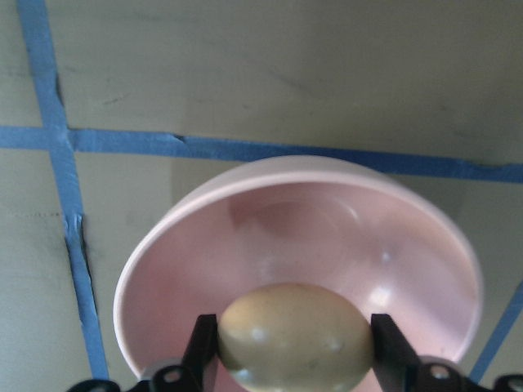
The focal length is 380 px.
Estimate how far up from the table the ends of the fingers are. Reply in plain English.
The drop is 40 mm.

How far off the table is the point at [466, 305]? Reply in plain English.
It's 50 mm up.

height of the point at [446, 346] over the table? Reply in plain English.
It's 49 mm up.

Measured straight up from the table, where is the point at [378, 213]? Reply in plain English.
Its height is 21 mm.

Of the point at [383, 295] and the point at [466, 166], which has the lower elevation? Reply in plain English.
It's the point at [466, 166].

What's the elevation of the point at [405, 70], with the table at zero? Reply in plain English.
Its height is 0 mm.

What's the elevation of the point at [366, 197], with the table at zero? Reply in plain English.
It's 20 mm up.

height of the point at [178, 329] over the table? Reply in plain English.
Its height is 35 mm.

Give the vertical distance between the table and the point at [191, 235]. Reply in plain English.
It's 22 mm up.

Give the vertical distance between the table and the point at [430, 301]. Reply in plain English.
Its height is 37 mm.

